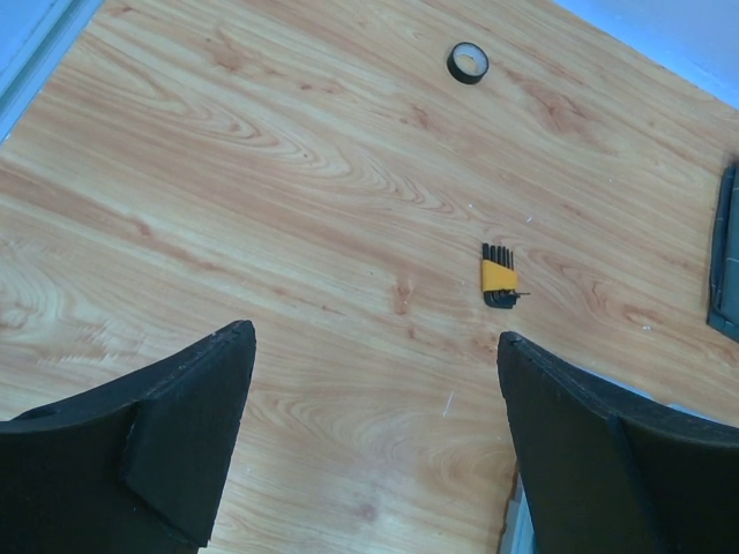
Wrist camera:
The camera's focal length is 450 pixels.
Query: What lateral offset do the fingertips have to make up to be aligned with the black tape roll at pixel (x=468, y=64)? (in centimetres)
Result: Best guess: 8.7 cm right.
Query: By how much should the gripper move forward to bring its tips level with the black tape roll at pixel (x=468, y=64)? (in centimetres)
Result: I'd say 39.4 cm.
